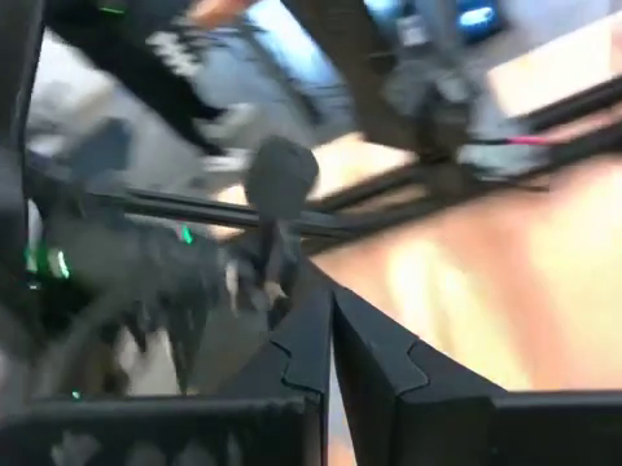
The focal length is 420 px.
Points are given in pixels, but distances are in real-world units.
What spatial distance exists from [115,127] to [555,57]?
196.8cm

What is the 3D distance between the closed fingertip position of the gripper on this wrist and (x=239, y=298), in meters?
0.102

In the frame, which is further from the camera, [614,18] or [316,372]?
[614,18]

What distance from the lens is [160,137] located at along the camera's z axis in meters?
2.459

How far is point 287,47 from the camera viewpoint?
4.629 feet

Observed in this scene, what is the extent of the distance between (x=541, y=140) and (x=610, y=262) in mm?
142

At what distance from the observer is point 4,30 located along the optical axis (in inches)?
6.71

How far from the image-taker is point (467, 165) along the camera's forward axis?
0.424 meters

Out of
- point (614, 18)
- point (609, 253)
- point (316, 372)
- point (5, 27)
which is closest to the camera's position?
point (316, 372)

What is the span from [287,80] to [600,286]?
1.273 meters

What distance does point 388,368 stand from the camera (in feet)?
0.220

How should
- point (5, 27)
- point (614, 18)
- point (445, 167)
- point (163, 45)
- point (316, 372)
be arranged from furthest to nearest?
point (163, 45) > point (614, 18) > point (445, 167) > point (5, 27) > point (316, 372)

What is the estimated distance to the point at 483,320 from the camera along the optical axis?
0.389 metres

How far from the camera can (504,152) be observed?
442mm

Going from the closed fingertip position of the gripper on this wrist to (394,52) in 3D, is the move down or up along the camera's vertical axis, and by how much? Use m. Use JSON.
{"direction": "up", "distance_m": 0.155}

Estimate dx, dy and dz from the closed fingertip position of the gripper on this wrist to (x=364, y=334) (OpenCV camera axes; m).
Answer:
(0.003, 0.001, -0.031)

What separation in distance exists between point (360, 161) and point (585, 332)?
333 millimetres

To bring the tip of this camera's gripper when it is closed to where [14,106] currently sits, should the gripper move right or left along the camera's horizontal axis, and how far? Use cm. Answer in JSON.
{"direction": "left", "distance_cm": 13.7}

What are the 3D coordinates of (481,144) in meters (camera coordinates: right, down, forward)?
(0.182, -0.095, 0.454)

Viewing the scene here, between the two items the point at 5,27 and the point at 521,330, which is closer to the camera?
the point at 5,27

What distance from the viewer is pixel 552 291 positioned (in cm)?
37.4

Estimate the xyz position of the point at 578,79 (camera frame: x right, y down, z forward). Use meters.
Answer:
(0.295, -0.170, 0.470)

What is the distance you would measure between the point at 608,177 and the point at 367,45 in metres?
0.269

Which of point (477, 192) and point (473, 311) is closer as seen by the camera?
point (473, 311)

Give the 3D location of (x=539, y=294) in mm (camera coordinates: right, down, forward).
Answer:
(202, 54, 378)

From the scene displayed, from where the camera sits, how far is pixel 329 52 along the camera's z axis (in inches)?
12.70

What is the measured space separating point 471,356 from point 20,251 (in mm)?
349
